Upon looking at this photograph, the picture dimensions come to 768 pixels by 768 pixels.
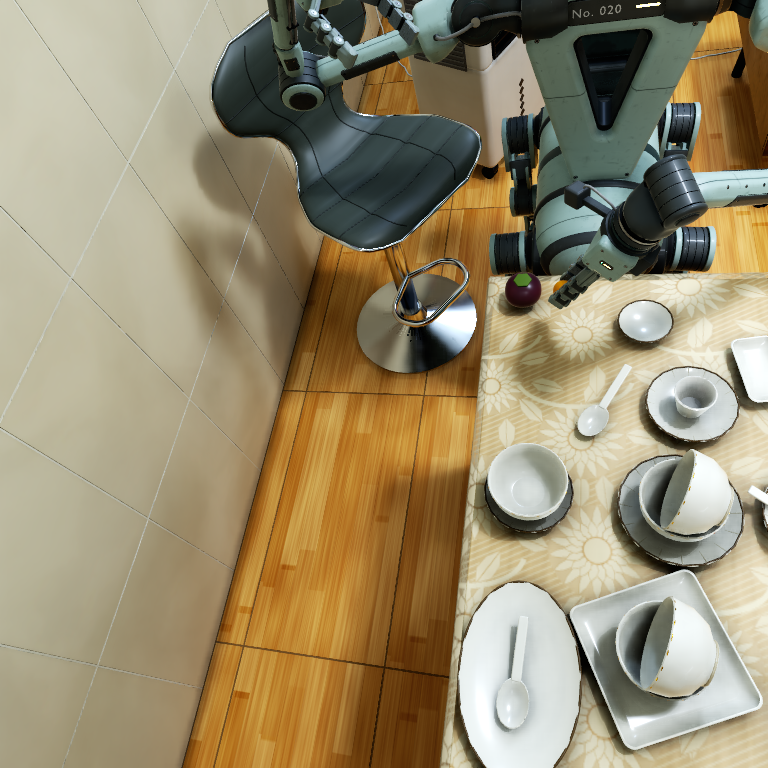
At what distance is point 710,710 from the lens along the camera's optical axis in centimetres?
71.3

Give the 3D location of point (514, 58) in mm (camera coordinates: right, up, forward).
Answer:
(403, 1004, 1963)

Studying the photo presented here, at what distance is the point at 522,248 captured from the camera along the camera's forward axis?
4.439 ft

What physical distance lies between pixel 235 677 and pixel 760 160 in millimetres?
2176

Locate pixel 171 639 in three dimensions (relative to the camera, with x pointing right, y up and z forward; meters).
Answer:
(-0.482, -0.580, 1.444)

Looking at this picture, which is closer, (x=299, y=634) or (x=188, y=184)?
(x=188, y=184)

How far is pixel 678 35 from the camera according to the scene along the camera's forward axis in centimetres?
101.1

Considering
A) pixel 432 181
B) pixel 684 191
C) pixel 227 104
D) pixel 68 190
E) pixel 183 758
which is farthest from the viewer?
pixel 183 758

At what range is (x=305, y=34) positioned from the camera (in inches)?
54.20

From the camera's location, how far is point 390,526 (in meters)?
1.685

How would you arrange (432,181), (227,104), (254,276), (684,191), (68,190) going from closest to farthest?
(684,191) < (68,190) < (227,104) < (432,181) < (254,276)

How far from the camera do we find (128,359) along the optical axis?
127.3cm

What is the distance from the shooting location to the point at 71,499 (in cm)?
113.4

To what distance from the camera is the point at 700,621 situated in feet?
2.193

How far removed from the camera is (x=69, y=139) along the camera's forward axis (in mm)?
1105

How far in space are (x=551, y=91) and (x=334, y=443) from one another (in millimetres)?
1091

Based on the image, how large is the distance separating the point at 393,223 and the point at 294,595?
3.180 feet

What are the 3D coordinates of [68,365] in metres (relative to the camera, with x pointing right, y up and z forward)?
(-0.554, 0.033, 1.118)

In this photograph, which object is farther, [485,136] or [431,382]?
[485,136]

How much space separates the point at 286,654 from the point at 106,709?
1.486ft

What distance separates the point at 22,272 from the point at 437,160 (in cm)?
87.2

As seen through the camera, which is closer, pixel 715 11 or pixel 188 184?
pixel 715 11

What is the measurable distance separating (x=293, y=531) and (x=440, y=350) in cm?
67.6
